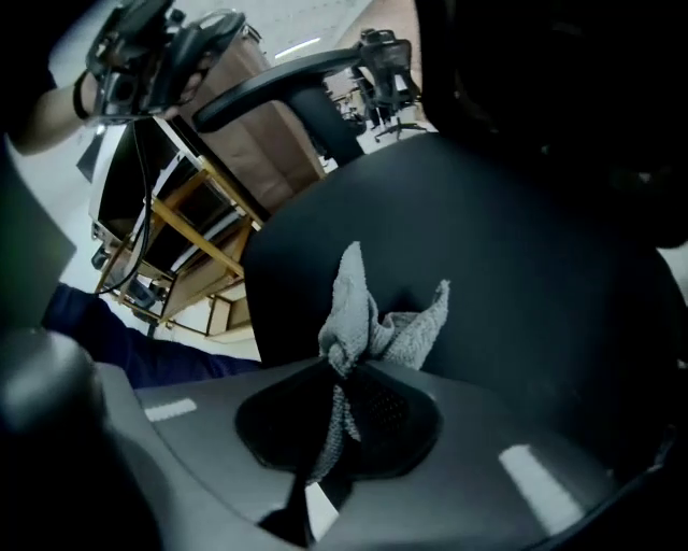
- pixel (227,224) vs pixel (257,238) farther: pixel (227,224)
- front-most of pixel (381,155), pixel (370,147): pixel (381,155)
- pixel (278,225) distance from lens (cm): 21.0
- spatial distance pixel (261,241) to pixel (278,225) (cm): 3.3
